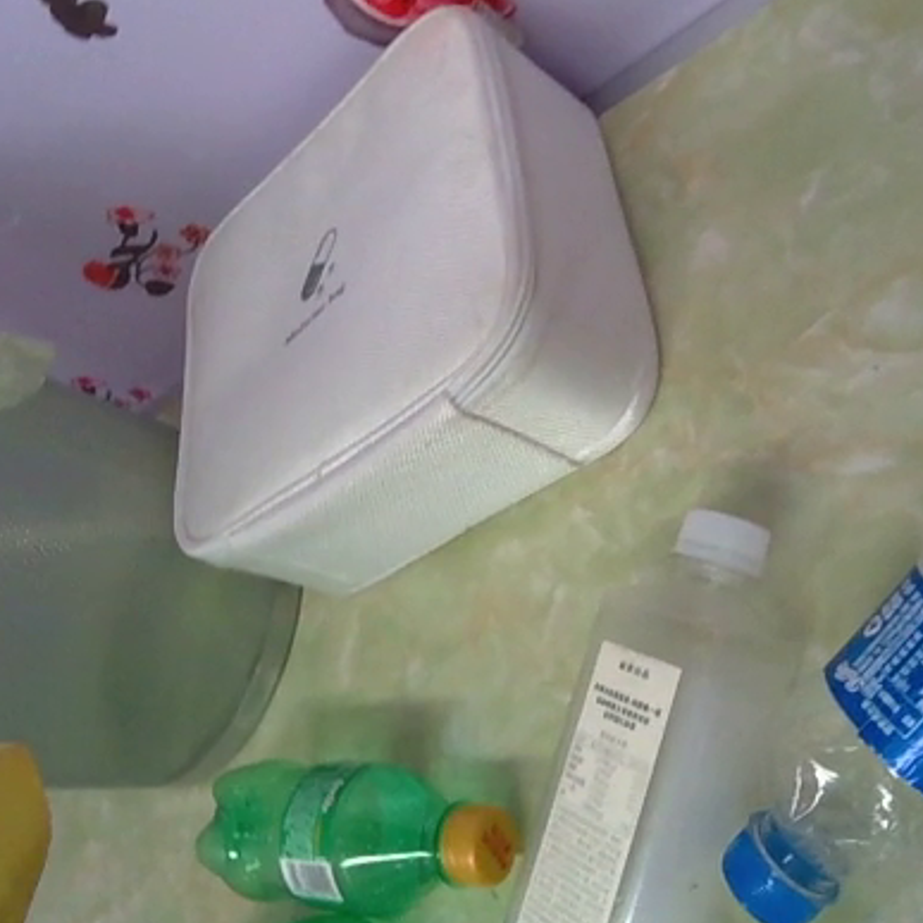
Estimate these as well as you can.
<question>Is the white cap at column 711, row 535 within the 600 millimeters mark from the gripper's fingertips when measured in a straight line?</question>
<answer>Yes.</answer>
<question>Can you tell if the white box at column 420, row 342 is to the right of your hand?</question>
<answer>No.</answer>
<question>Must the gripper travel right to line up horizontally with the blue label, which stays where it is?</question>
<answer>Yes.</answer>
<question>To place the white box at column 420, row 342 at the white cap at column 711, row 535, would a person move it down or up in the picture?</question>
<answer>Down.</answer>
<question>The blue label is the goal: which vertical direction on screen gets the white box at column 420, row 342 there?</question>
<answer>Down.</answer>
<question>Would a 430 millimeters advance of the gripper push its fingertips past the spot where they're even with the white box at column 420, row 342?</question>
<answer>Yes.</answer>
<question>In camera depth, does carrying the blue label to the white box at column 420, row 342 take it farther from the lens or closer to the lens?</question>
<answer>Farther.</answer>
